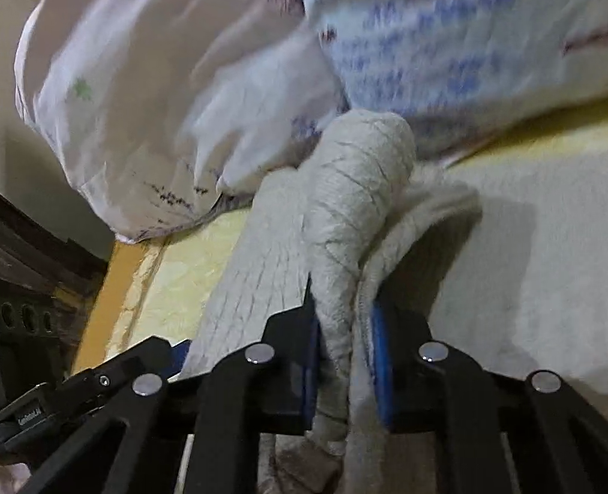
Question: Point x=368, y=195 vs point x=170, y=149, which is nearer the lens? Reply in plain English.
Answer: Point x=368, y=195 is nearer.

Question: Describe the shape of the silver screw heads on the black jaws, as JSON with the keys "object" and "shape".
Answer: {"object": "silver screw heads", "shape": "round"}

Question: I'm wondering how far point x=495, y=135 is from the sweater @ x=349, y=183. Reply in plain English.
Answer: My estimate is 135 mm.

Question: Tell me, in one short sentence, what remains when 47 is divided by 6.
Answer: The remainder is 5.

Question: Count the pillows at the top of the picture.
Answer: Two pillows

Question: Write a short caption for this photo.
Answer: Robot gripper lifting bunched fabric

